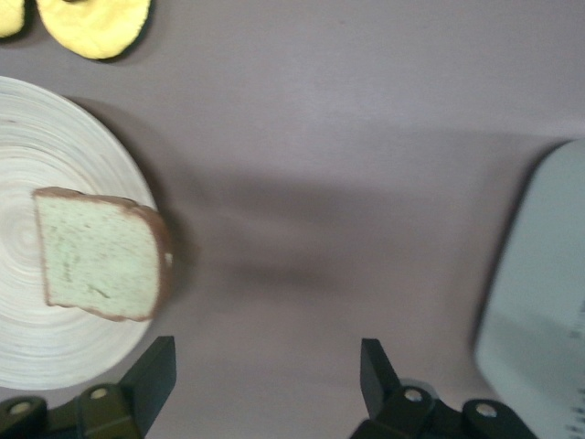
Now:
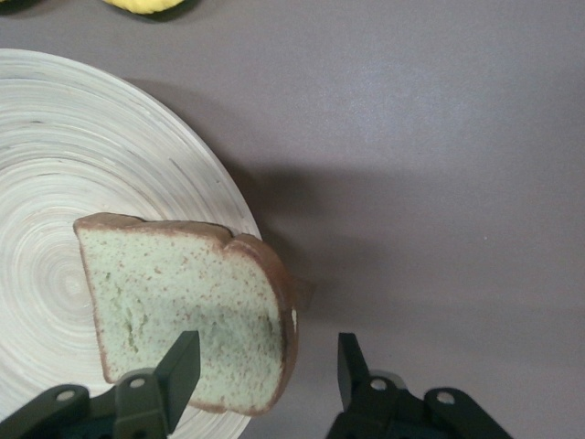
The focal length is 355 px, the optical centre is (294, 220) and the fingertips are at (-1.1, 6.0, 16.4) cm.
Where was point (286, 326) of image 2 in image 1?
[162, 262]
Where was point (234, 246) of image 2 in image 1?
[133, 211]
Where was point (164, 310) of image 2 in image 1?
[90, 252]
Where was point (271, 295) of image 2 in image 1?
[153, 242]
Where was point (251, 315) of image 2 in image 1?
[142, 254]
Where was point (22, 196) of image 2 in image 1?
out of view
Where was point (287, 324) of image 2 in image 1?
[162, 260]
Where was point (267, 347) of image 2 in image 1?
[150, 275]
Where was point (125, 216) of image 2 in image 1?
[70, 190]
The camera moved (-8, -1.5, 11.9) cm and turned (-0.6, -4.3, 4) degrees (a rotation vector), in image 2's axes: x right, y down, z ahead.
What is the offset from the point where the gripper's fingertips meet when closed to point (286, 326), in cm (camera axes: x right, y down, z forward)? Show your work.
Same point in image 1: (162, 262)
Lens distortion: small
Corrected for the turn = (162, 262) rotated by (0.6, 4.3, -4) degrees = (195, 265)
Shift in x = 195 - 286 = -91 px
Pixels from centre = 195 - 294 = -99 px
Depth = (focal length · move right - pixels from centre · move ahead) / shift = (355 · (-8) - (-99) · 11.9) / (-91) = (-2840 - (-1178.1)) / (-91) = -1661.9 / (-91) = 18.3 cm
Right of the camera = (x - centre x) · depth / focal length = (286 - 294) · 18.3 / 355 = -0.4 cm
Down from the camera = (y - centre y) · depth / focal length = (326 - 220) · 18.3 / 355 = 5.5 cm
Offset = (right, down, depth) - fingertips = (-0.4, 5.5, 18.3) - (-1.1, 6.0, 16.4) = (0.7, -0.5, 1.9) cm
Between the fingers? no
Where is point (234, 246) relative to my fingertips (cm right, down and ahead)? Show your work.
Same point in image 1: (133, 211)
Lens distortion: small
Corrected for the turn = (133, 211) rotated by (0.6, 4.3, -4) degrees = (164, 218)
Shift in x = 164 - 234 = -70 px
Pixels from centre = 164 - 294 = -130 px
Depth = (focal length · move right - pixels from centre · move ahead) / shift = (355 · (-8) - (-130) · 11.9) / (-70) = (-2840 - (-1547)) / (-70) = -1293 / (-70) = 18.5 cm
Right of the camera = (x - centre x) · depth / focal length = (234 - 294) · 18.5 / 355 = -3.1 cm
Down from the camera = (y - centre y) · depth / focal length = (246 - 220) · 18.5 / 355 = 1.4 cm
Offset = (right, down, depth) - fingertips = (-3.1, 1.4, 18.5) - (-1.1, 6.0, 16.4) = (-2.0, -4.6, 2.1) cm
Between the fingers? no
